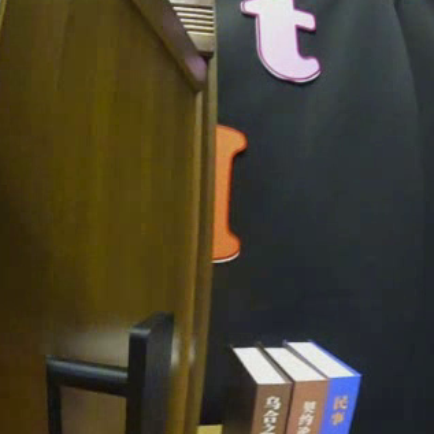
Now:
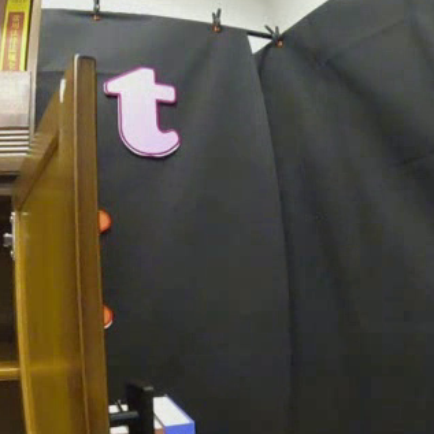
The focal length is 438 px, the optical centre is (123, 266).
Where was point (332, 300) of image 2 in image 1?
out of view
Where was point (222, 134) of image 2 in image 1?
[363, 70]
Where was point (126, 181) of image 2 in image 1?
[266, 101]
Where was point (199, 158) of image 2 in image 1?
[340, 90]
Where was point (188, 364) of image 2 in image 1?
[314, 310]
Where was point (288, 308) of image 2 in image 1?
[419, 264]
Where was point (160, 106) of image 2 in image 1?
[300, 32]
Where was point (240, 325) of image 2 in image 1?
[371, 276]
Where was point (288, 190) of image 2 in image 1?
[428, 138]
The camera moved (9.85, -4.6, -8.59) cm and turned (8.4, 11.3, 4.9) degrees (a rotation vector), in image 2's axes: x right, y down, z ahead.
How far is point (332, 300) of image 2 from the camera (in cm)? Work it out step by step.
Match in image 1: out of view, so can't triangulate
Estimated depth ≈ 100.9 cm
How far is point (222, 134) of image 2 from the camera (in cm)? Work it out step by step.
Match in image 1: (363, 70)
Lens distortion: too large to triangulate
Estimated depth ≈ 114.2 cm
